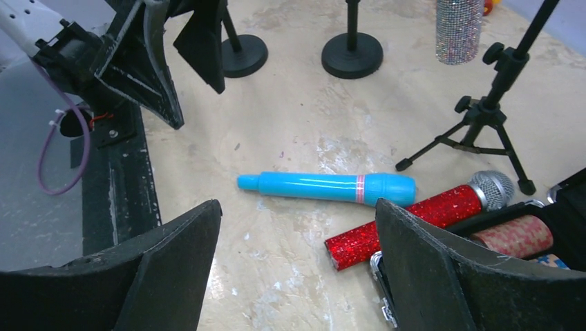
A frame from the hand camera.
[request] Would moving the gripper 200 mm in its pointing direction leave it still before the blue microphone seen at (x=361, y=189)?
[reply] no
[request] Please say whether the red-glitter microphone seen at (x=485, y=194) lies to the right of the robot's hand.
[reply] yes
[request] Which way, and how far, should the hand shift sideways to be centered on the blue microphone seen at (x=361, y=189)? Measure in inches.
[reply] right by 3 in
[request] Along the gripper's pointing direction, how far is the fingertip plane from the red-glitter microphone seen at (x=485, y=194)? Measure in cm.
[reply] 13 cm
